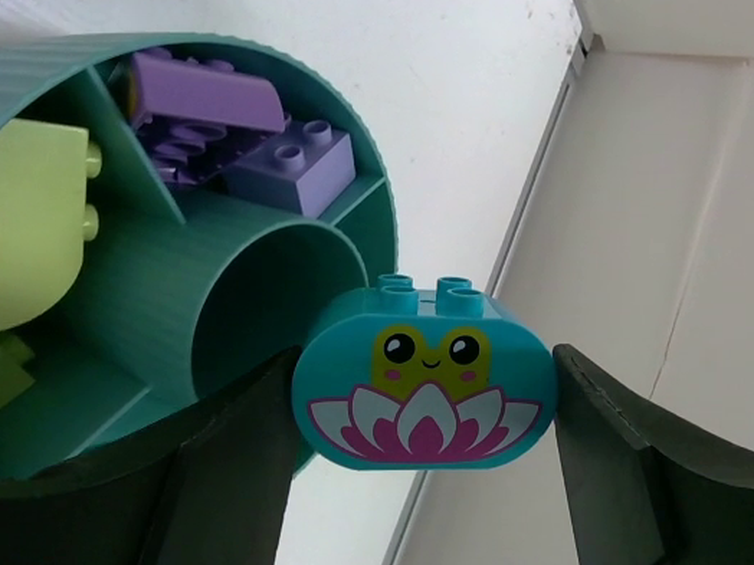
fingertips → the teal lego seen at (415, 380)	26 millimetres
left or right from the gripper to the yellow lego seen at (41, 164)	left
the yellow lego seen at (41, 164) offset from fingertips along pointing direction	21 millimetres
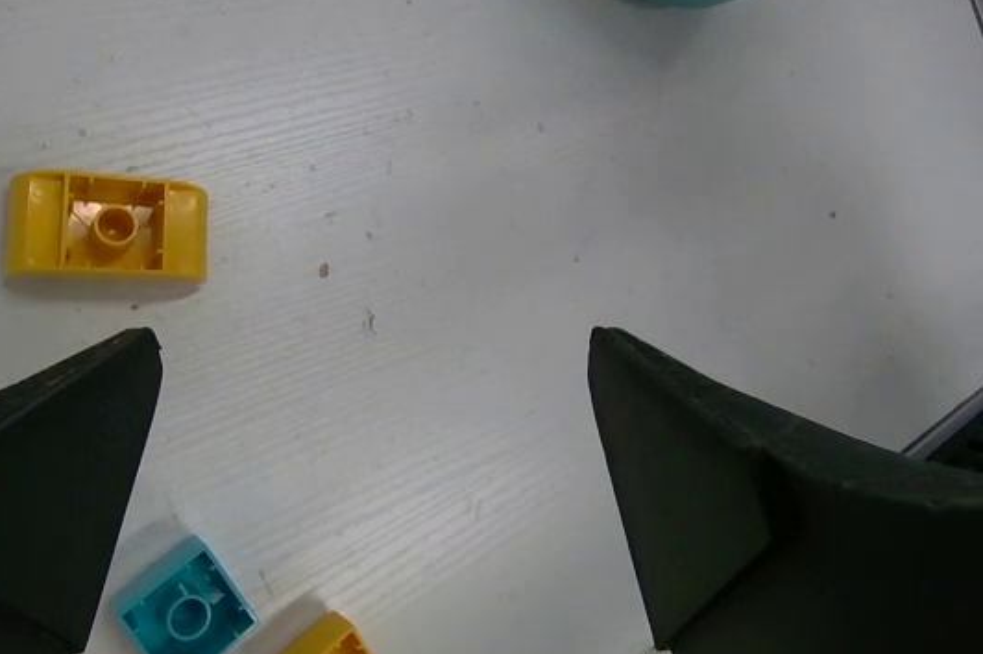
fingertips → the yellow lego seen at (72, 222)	127 millimetres
